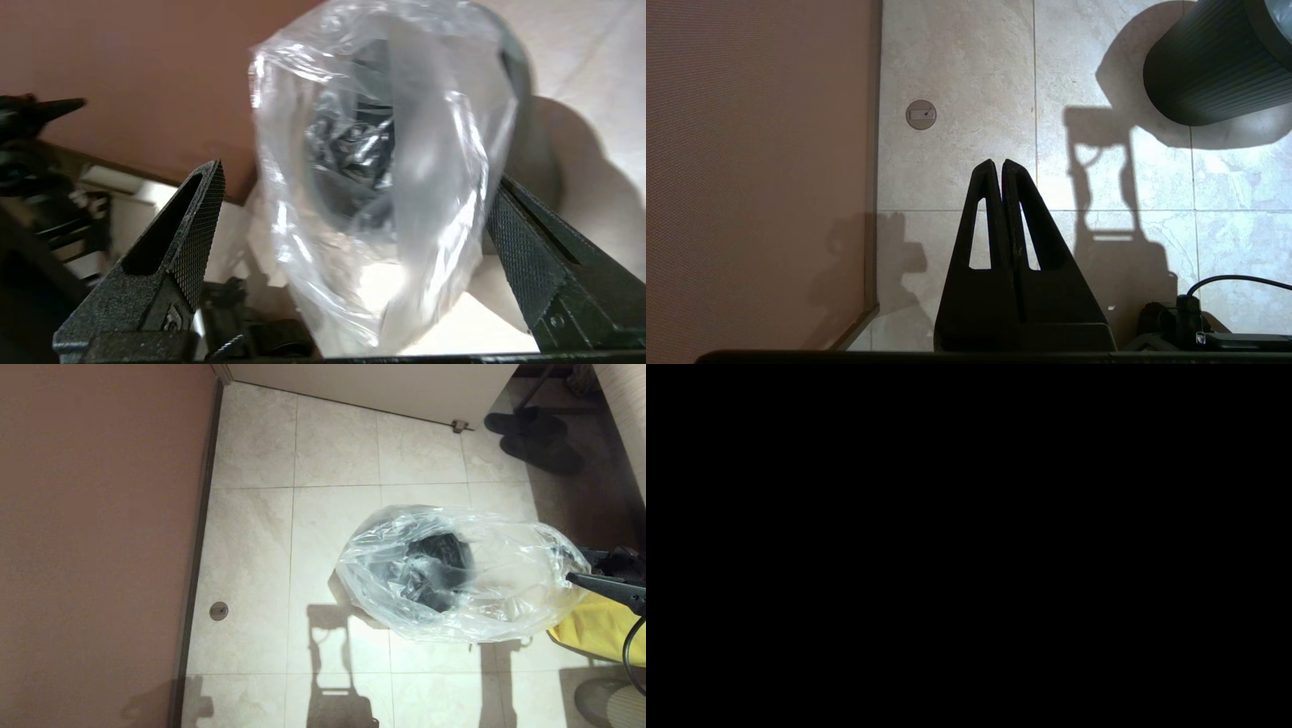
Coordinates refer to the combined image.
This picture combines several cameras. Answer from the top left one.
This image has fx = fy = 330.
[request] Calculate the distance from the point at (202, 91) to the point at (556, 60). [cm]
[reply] My estimate is 76.6cm.
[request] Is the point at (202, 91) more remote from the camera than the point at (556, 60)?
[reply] Yes
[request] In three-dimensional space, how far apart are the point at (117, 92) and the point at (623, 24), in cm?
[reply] 95.0cm or so.
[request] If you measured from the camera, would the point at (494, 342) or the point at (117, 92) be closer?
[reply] The point at (494, 342) is closer to the camera.
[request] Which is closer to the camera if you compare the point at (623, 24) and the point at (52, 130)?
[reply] Going with the point at (623, 24).
